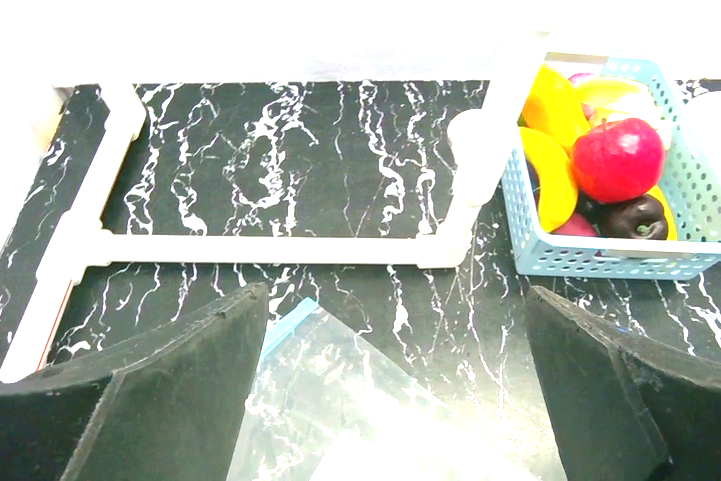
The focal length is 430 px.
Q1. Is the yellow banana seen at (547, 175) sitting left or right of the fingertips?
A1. right

